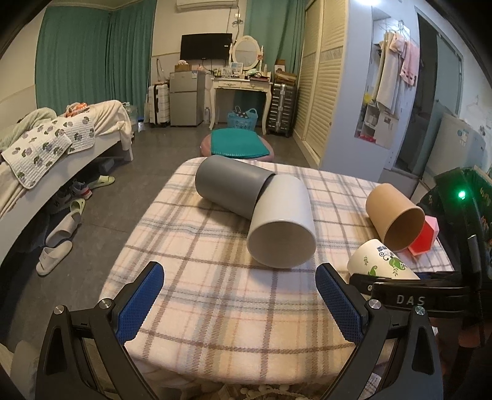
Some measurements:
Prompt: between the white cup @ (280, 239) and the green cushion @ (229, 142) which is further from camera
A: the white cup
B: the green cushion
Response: B

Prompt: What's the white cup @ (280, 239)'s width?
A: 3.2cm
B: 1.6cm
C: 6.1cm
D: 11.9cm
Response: C

